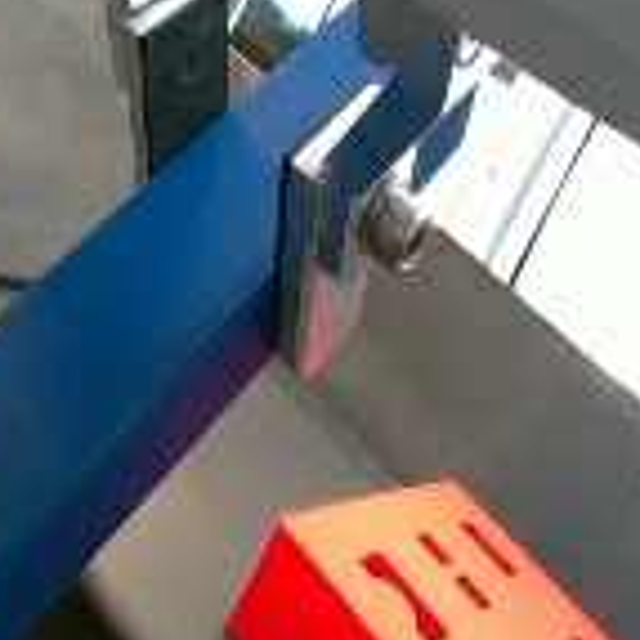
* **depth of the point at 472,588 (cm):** 37.3
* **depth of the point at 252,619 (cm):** 29.5
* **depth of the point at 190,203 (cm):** 13.8
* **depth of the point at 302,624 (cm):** 28.3
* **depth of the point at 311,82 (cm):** 15.8
